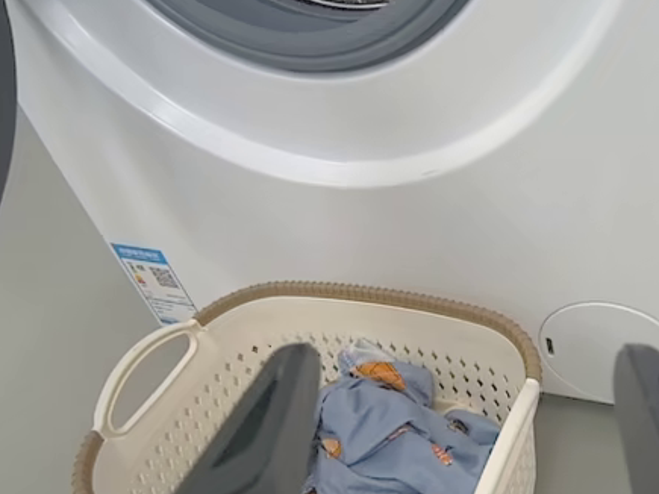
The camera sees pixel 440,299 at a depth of 0.52m.
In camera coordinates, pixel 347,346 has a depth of 0.58m.
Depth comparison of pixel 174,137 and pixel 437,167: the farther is pixel 174,137.
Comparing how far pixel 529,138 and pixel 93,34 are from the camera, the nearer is pixel 529,138.
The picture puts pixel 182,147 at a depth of 0.58m.
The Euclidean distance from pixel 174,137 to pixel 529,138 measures 0.27m.
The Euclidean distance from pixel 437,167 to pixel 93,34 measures 0.27m.
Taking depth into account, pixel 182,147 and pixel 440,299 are 0.22m apart.
